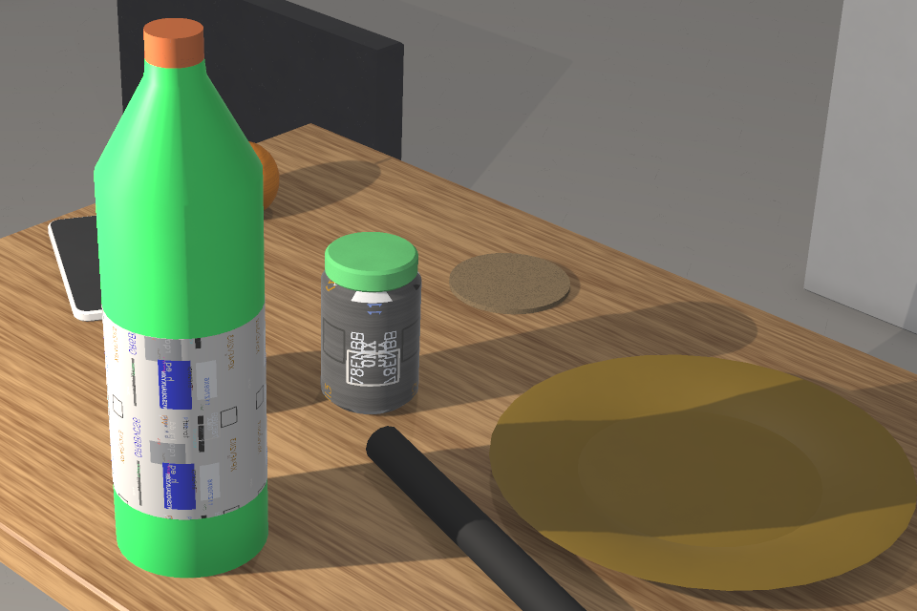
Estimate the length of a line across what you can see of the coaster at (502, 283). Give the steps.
True span ≈ 8.9 cm
Edges: (449, 283), (569, 283)
Span in pixels = 569 - 449 = 120 px
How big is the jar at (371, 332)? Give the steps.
True span ≈ 11.7 cm
Edges: (371, 232), (371, 413)
Span in pixels = 413 - 232 = 181 px
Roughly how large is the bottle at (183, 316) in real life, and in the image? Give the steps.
True span ≈ 31.7 cm
Edges: (172, 18), (193, 577)
Span in pixels = √((193 - 172)² + (577 - 18)²) = 559 px
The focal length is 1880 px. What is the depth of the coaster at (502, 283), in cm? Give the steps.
Depth = focal length × true span / span in pixels = 1880 × 8.9 / 120 = 139.4 cm
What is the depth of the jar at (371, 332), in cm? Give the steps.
Depth = focal length × true span / span in pixels = 1880 × 11.7 / 181 = 121.5 cm
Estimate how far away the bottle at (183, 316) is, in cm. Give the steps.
Depth = focal length × true span / span in pixels = 1880 × 31.7 / 559 = 106.6 cm
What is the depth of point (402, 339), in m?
1.197
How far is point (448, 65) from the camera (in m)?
3.951
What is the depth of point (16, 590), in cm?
233.4
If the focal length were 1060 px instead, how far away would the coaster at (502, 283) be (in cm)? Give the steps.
Depth = focal length × true span / span in pixels = 1060 × 8.9 / 120 = 78.6 cm
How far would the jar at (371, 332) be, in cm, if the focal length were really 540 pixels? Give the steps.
Depth = focal length × true span / span in pixels = 540 × 11.7 / 181 = 34.9 cm
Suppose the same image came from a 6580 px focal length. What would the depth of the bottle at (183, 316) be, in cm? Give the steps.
Depth = focal length × true span / span in pixels = 6580 × 31.7 / 559 = 373.1 cm
